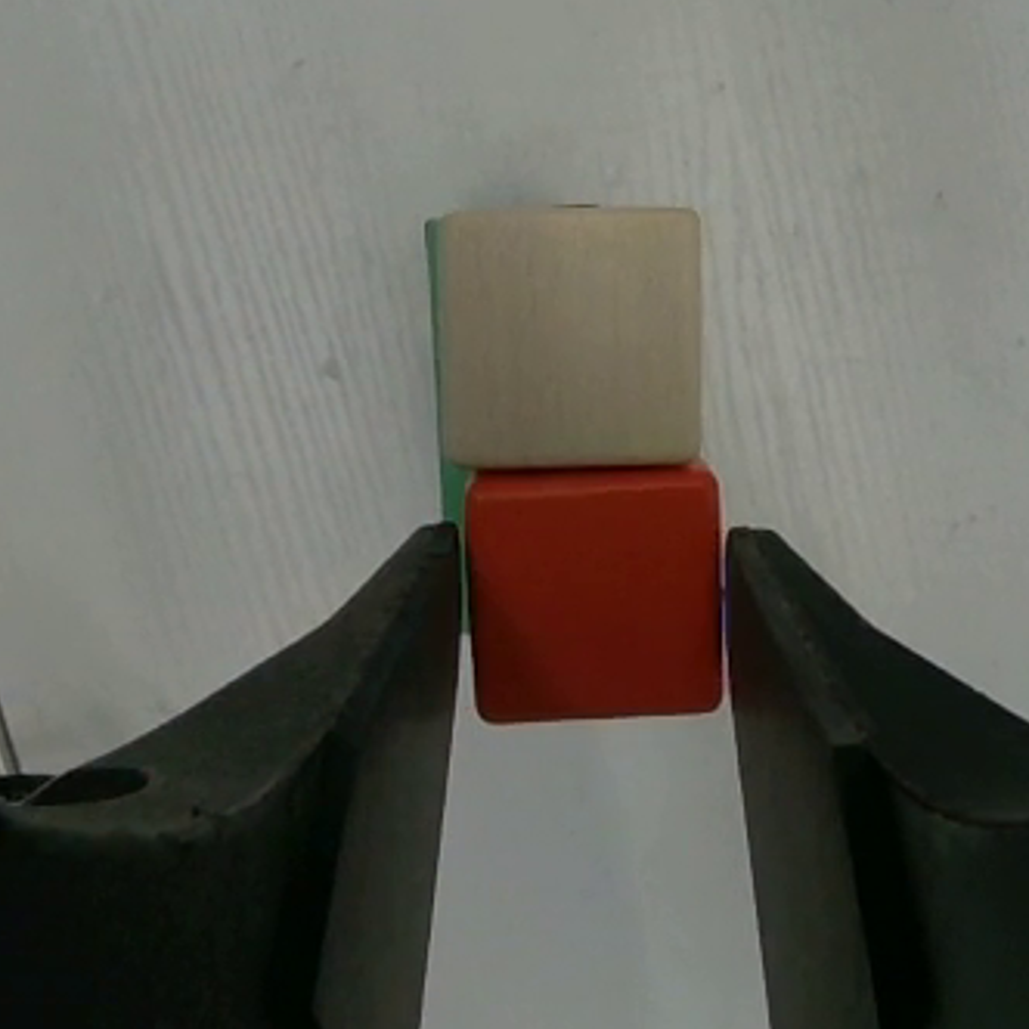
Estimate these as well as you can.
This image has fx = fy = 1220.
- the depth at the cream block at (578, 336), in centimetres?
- Looks like 14.2 centimetres.
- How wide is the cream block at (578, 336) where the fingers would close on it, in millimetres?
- Maybe 31 millimetres.
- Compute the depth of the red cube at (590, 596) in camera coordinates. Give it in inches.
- It's about 5.3 inches away.
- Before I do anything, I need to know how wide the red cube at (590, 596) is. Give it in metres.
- The red cube at (590, 596): about 0.028 metres.
